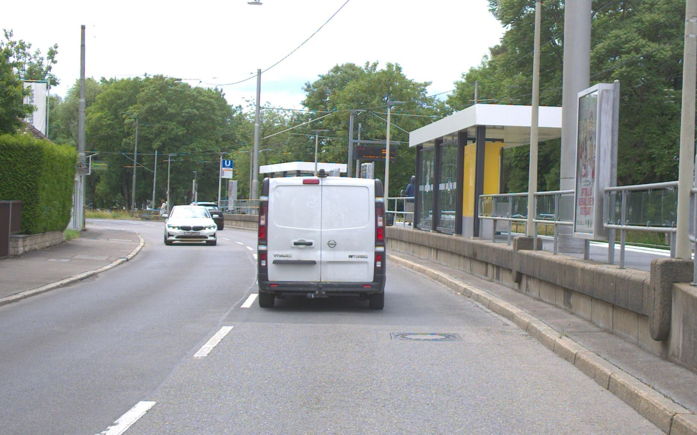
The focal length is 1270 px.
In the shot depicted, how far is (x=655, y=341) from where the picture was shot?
40.0 ft

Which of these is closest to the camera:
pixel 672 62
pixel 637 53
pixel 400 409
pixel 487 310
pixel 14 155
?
pixel 400 409

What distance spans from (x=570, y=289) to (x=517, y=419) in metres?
8.01

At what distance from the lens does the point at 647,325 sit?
493 inches

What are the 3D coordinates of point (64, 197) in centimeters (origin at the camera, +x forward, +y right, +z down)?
(3532, -791, -55)

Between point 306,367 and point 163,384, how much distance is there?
1682 mm

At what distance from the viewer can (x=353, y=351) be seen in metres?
13.2

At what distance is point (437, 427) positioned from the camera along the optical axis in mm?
8843

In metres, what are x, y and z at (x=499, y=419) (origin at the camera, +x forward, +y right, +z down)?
(9.22, 1.09, 1.45)

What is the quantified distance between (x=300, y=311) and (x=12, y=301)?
4.26 m

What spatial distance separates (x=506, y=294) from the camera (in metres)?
20.1

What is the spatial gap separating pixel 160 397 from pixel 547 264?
9280 mm

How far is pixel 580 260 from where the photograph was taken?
17.2m

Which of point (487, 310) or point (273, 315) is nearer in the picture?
point (273, 315)

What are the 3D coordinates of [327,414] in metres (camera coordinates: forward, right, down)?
(9.21, -0.15, 1.42)

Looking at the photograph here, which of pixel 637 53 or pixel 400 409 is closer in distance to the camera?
pixel 400 409

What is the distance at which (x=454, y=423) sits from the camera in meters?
9.03

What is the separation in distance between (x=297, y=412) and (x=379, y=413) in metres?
0.60

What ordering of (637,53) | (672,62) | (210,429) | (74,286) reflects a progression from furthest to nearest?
(672,62) → (637,53) → (74,286) → (210,429)

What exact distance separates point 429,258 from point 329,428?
24832mm

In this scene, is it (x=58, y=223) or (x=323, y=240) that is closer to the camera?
(x=323, y=240)

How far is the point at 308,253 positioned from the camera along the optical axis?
57.5 feet

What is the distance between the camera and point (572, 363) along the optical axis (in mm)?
12551
